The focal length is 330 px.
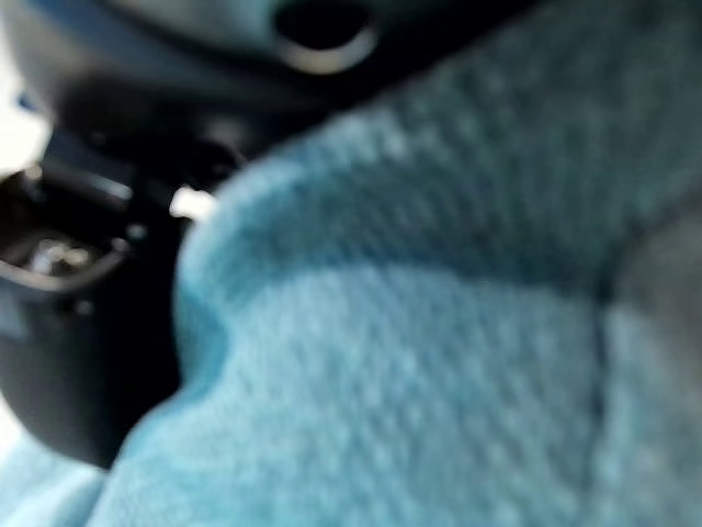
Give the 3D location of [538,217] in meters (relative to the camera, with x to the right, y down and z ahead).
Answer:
(0.030, -0.009, 0.053)

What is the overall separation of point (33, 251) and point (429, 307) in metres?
0.079

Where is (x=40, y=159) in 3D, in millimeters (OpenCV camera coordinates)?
(-61, -23, 64)

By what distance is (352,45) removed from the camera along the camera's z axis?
0.046 meters

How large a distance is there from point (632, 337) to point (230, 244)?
71 millimetres

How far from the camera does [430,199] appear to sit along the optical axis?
2.06 inches

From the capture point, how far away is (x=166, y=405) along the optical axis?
0.076m

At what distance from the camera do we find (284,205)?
0.213 feet

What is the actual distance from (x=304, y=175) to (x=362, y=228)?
1.5 centimetres

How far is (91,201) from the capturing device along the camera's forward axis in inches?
2.61

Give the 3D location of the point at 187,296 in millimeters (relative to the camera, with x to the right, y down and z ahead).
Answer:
(-39, 5, 79)

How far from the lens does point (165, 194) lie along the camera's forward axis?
0.070 meters

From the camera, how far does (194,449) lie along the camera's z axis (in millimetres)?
76

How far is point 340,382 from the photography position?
0.064 meters

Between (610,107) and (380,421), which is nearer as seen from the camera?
(610,107)

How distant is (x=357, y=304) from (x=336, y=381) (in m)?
0.016

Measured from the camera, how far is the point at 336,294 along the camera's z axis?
0.066 m

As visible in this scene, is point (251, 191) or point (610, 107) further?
point (251, 191)

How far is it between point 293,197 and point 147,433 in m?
0.071

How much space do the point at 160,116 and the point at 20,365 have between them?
0.062m
